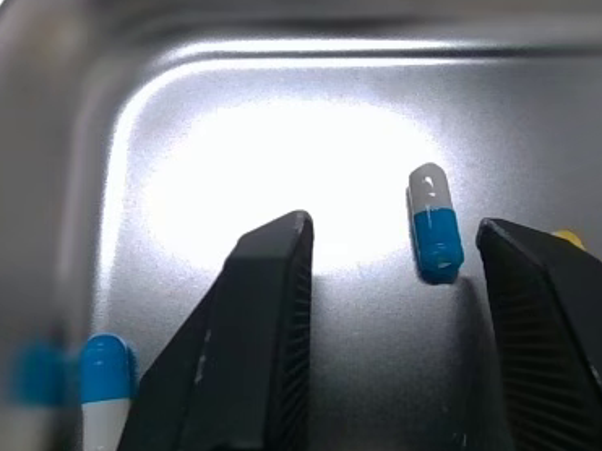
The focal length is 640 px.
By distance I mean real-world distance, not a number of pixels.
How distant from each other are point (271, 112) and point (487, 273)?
5.6 centimetres

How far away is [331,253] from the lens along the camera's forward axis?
0.118 m

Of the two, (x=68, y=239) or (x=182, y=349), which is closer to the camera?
(x=182, y=349)

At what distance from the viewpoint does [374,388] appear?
110mm

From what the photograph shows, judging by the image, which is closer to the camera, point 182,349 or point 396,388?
point 182,349

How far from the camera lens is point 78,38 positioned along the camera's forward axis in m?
0.122

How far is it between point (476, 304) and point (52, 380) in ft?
0.247

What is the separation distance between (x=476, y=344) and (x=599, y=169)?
45 millimetres

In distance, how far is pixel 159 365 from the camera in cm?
6.9

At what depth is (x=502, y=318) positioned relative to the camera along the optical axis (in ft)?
0.292

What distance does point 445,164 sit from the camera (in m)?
0.123

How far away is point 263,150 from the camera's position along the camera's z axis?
0.410ft

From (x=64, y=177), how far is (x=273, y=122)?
0.041 m

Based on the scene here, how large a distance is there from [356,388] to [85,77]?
0.078m

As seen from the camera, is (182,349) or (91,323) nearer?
(182,349)

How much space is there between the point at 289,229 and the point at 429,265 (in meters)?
0.035

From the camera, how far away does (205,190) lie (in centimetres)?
12.3

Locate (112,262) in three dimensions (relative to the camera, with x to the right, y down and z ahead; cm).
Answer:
(-3.4, 0.7, 12.0)

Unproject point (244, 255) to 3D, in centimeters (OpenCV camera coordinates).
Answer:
(-0.7, 0.4, 8.1)

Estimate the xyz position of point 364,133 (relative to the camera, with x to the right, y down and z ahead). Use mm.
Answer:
(13, -18, 125)

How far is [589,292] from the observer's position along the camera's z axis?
7.0 centimetres
